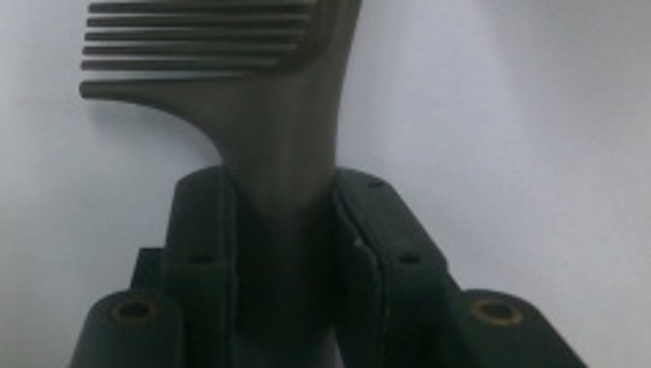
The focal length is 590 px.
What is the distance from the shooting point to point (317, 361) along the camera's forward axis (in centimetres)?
8.5

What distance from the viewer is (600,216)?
0.118 meters

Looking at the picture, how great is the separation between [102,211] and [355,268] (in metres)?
0.055

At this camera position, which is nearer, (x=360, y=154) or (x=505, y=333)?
(x=505, y=333)

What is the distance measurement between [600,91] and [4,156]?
11.3cm

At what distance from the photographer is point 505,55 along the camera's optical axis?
117mm

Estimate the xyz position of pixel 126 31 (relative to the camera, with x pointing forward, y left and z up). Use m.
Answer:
(0.083, 0.029, 0.022)

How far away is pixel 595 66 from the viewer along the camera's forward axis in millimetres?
119

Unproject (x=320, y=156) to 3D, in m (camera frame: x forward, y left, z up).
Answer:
(0.085, 0.001, 0.004)

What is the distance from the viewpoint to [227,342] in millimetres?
71

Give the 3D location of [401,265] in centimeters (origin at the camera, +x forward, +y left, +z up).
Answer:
(7.1, -0.8, -0.9)

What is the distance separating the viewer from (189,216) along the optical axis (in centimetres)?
7.8

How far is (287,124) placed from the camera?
0.083m

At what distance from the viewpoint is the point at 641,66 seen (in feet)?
0.393

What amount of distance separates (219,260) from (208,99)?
0.081ft

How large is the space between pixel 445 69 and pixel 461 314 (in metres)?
0.059

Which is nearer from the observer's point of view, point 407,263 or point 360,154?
point 407,263

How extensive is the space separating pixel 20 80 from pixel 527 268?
0.102 meters

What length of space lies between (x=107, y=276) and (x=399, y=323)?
0.200ft

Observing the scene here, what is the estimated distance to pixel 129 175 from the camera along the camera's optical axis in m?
0.109

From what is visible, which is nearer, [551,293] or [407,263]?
[407,263]
